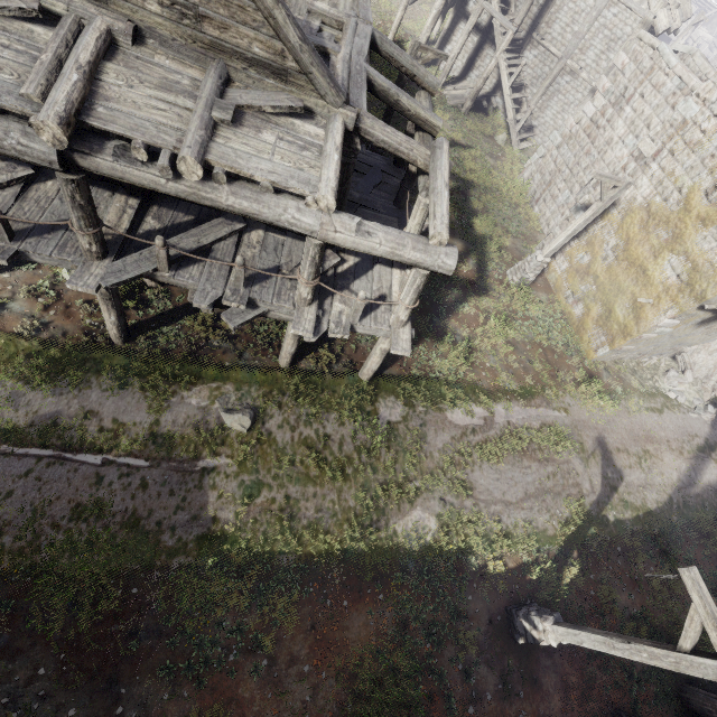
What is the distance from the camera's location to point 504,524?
10.2m

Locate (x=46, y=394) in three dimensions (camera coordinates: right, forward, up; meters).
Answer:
(-7.10, 8.16, -0.83)

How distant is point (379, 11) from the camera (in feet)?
83.5

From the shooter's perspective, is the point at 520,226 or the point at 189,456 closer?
the point at 189,456

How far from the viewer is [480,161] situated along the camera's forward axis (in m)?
20.2

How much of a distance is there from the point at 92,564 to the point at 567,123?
2325cm

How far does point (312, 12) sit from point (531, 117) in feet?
60.3

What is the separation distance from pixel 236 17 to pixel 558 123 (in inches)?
877

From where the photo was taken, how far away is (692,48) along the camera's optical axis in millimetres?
14945

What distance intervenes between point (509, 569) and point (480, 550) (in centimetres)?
94

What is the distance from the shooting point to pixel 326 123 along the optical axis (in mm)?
7102

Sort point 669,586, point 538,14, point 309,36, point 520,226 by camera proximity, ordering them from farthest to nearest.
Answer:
point 538,14
point 520,226
point 669,586
point 309,36

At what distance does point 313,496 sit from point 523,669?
6.61 metres

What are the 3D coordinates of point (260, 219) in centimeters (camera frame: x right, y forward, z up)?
(-180, 660, 257)

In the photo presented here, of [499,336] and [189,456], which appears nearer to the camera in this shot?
[189,456]

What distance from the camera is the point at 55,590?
6.59 meters

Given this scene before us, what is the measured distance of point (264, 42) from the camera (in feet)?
20.6

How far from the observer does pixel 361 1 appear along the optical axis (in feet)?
34.4

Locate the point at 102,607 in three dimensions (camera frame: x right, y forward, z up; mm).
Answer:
(-4993, 6992, -4862)

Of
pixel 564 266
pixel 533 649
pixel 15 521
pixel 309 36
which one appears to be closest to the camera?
pixel 15 521

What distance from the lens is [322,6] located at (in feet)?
30.4

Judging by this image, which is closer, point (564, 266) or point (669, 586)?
point (669, 586)

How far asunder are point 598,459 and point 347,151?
12.3 metres
